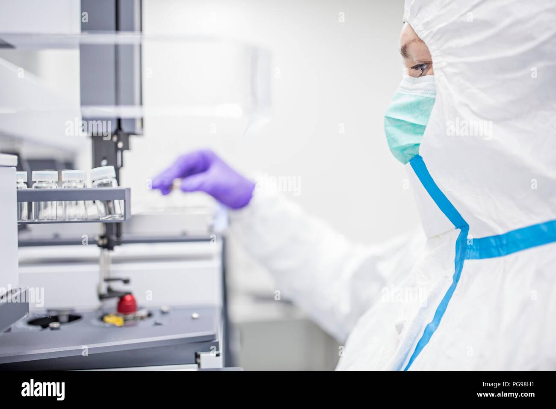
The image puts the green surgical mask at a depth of 77.7cm.
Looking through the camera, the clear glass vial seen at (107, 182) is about 74.1cm away.
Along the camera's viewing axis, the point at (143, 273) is 102.7cm out.
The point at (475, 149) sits 70.1cm from the camera.
